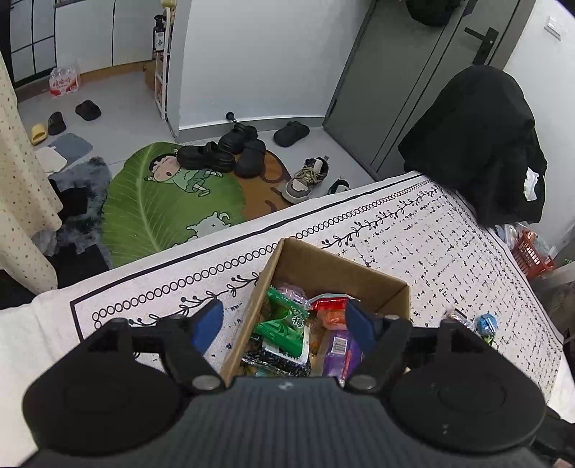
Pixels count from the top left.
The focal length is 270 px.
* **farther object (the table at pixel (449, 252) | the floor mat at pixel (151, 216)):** floor mat
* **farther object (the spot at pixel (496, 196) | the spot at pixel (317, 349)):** spot at pixel (496, 196)
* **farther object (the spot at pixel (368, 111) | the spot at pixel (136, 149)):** spot at pixel (368, 111)
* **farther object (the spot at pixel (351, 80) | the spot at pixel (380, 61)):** spot at pixel (351, 80)
